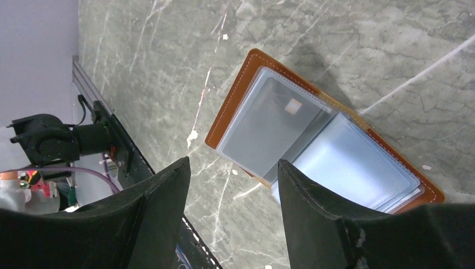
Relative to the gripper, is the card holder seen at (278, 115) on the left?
no

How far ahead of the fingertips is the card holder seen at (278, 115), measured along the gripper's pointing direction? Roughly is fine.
about 5 cm

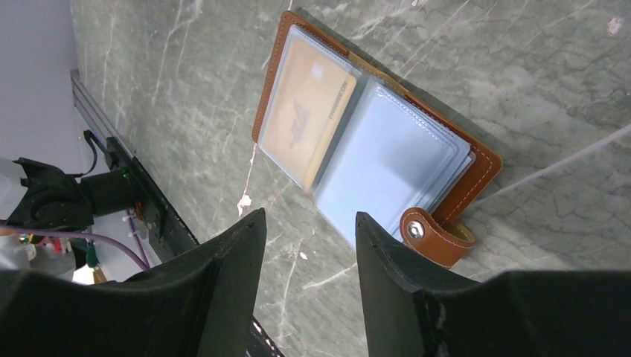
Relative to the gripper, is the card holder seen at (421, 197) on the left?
no

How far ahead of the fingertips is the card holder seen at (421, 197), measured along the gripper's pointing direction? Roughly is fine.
about 2 cm

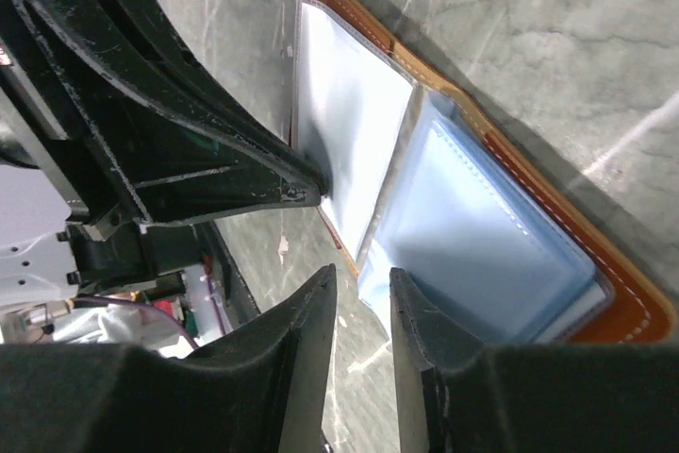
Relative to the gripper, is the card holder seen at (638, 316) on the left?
no

